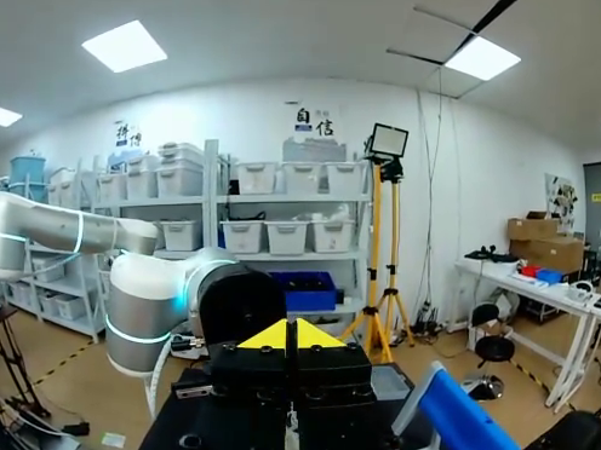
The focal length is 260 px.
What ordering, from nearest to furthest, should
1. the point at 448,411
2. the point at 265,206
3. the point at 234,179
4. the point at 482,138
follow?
the point at 448,411 → the point at 234,179 → the point at 265,206 → the point at 482,138

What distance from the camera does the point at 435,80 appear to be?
82.54 inches

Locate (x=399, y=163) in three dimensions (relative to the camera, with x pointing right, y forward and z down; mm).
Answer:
(755, 1818, -469)

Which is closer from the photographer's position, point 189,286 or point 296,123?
point 189,286

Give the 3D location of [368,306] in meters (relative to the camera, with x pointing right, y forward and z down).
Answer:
(0.503, 1.757, 0.594)

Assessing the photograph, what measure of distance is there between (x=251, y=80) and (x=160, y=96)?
1025mm

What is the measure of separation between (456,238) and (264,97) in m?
2.490

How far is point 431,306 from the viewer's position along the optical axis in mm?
2427

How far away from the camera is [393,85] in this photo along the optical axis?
7.686ft

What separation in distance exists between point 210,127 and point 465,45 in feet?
8.118

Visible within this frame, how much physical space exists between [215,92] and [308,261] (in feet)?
6.377

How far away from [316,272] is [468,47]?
2.465 m

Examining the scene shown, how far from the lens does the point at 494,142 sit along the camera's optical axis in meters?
2.434

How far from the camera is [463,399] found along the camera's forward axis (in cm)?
21.4

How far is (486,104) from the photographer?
2332mm

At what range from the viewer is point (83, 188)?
5.818 ft

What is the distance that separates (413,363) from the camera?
1.770m

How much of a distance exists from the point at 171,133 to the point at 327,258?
195.5 cm

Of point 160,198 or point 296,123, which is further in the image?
point 296,123

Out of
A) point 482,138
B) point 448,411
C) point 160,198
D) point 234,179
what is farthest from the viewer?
point 482,138

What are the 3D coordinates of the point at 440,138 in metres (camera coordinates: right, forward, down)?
(1.536, 2.390, -0.952)

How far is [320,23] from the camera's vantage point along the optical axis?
145.7cm

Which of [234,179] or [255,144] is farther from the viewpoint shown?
[255,144]
